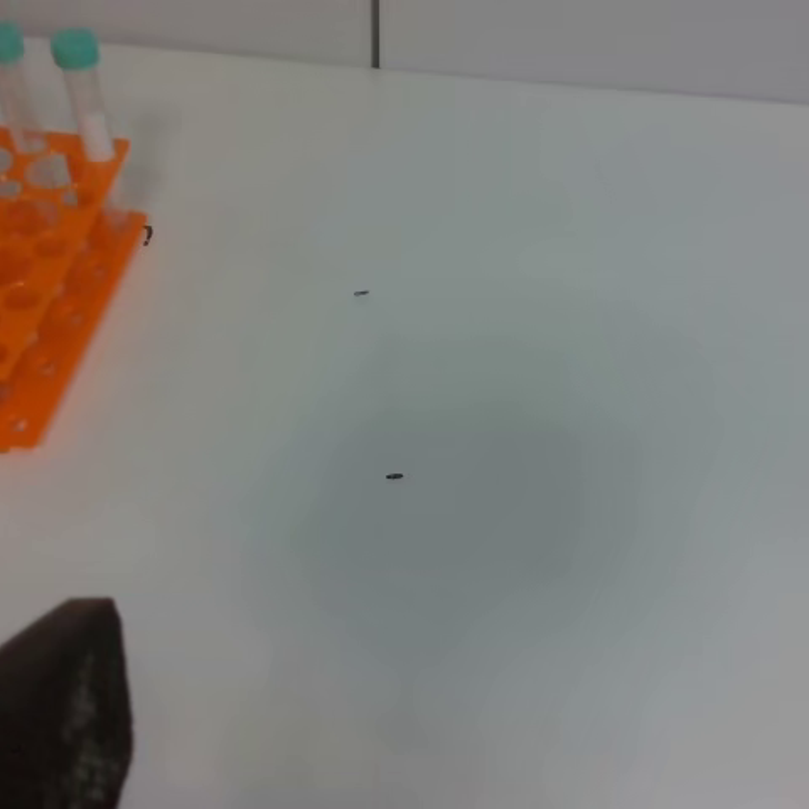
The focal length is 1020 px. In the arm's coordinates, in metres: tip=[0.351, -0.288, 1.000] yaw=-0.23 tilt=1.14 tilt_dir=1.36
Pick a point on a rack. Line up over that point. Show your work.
Rack: pixel (0, 287)
Where the gripper would land: below the image
Error right in the image: about -0.202 m
Error up in the image: about 0.296 m
Image right, in the arm's axes = (cos(yaw), sin(yaw)) = (cos(-0.23), sin(-0.23)) = (0.974, -0.228)
Image up, in the arm's axes = (-sin(yaw), cos(yaw)) = (0.228, 0.974)
Move = error right * image right + error up * image up = -0.202 * (0.974, -0.228) + 0.296 * (0.228, 0.974) = (-0.129, 0.334) m
New position = tip + move = (0.351, -0.288) + (-0.129, 0.334) = (0.222, 0.046) m
Length of the move = sqrt((-0.129)^2 + 0.334^2) = 0.358 m
Already lined up (within 0.02 m)? 0.358 >= 0.02, so no
